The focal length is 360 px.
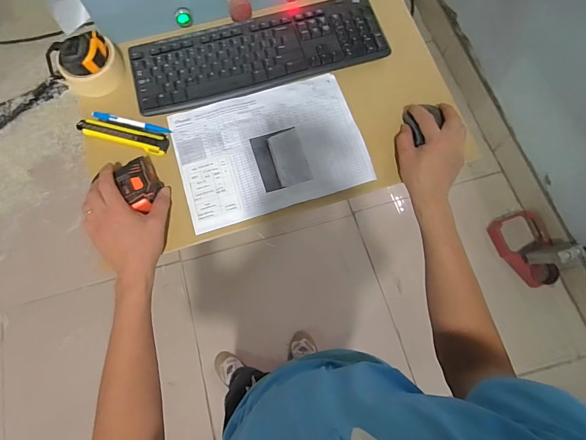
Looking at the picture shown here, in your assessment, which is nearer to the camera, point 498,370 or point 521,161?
point 498,370

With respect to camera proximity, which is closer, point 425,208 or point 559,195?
point 425,208

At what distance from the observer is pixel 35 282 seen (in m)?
1.656

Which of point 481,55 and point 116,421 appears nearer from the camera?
point 116,421

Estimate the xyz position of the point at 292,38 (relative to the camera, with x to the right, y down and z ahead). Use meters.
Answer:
(-0.002, -0.313, 0.604)

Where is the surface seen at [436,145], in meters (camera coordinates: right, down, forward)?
(0.206, -0.108, 0.522)

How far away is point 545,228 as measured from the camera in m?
1.612

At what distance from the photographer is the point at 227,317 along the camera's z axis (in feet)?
5.090

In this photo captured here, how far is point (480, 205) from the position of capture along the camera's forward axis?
75.39 inches

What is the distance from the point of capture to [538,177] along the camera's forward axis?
63.84 inches

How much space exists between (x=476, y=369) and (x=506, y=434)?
213 mm

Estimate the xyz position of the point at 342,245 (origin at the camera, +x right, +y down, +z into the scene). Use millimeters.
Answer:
(220, 111, 1616)

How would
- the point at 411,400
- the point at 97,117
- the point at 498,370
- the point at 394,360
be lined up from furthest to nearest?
the point at 394,360, the point at 97,117, the point at 498,370, the point at 411,400

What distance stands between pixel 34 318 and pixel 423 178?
5.597 feet

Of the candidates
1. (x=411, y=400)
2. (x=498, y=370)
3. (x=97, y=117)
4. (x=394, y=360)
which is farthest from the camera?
(x=394, y=360)

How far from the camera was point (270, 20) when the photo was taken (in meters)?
0.614

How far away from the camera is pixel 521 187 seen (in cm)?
166.7

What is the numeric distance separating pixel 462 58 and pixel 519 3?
0.996 ft

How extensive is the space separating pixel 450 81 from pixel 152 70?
1.717 meters

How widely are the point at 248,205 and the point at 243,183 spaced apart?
0.121 feet

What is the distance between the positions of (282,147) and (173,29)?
30.3cm

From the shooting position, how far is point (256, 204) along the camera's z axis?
21.64 inches

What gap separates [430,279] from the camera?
21.65 inches
